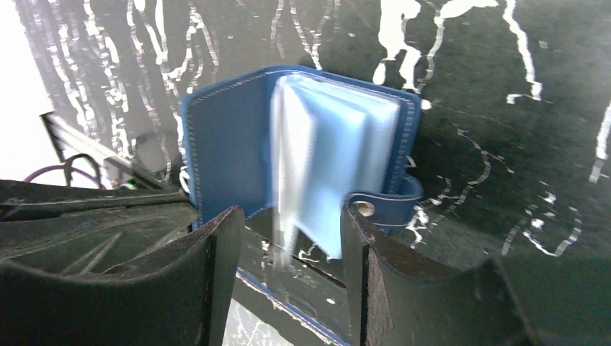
Operator: Would you say the spot at (184, 74) or the spot at (429, 137) is farther from the camera?
Robot: spot at (184, 74)
Operator: Would you say the spot at (188, 86) or the spot at (358, 184) is farther from the camera?
Robot: spot at (188, 86)
Operator: Would you say the spot at (434, 245) or the spot at (428, 96) is farther from the camera?
Robot: spot at (434, 245)
Operator: Tell me the distance from the viewpoint to the spot at (445, 168). Report lengths in cm.
Robot: 15.5
Operator: Distance of the spot at (445, 168) relative to the spot at (358, 184)? Report lengths in cm.
Robot: 4.4
Operator: What's the length of the vector from the spot at (429, 137) to the spot at (428, 96)? Report lengths in cm.
Robot: 2.0
